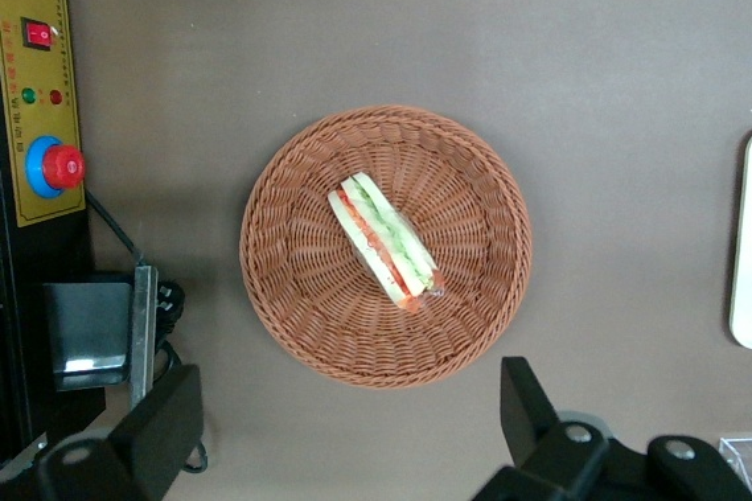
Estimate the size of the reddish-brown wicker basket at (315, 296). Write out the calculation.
True size ≈ 29.2 cm
Opposite edges: (241, 246), (530, 246)
Size in pixels = 530 − 241 = 289 px
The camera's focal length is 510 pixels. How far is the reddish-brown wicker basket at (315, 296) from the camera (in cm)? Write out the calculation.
Depth = focal length × true size ÷ size in pixels = 510 × 29.2 ÷ 289 = 51.5 cm
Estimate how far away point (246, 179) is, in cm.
55.3
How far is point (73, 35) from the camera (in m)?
0.524
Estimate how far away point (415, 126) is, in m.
0.505
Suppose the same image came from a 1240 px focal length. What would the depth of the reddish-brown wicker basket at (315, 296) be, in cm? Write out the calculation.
Depth = focal length × true size ÷ size in pixels = 1240 × 29.2 ÷ 289 = 125.3 cm
